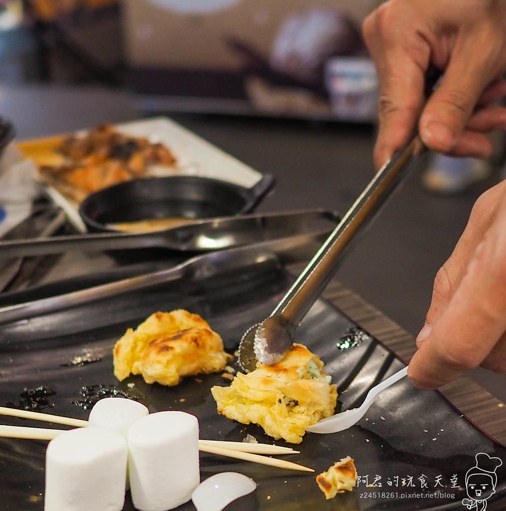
> Which is farther out, the grilled food on plate at pixel (x=99, y=161) or the bamboo skewer at pixel (x=254, y=458)? Tell me briefly.
the grilled food on plate
> Less than 30 cm from the camera: is that where the metal tongs at pixel (x=328, y=258) is?
no
> Need depth of the white plastic spoon at pixel (x=355, y=412) from the camera. Report lengths in centimeters. Round it. Answer in a sentence.
It's 39 cm away.
> What's the additional depth of the spot at pixel (x=425, y=22) compared with the spot at pixel (x=353, y=377) in centimeters? Round it. Tell me briefly.
Roughly 13 cm.
> Farther one, the cast iron skillet or the spot at pixel (x=290, y=370)? Answer in a sentence.
The cast iron skillet is further away.
> how far away is the spot at pixel (x=428, y=370) from the camera in this shot
Report lengths in centimeters. Round it. Answer in a sentence.
It's 36 cm away.
> Say how far the white plastic spoon at pixel (x=355, y=412) is from the spot at pixel (x=290, y=370). Report lengths in centimeters. Round it. Tell me briefly.
Best guess: 3 cm.
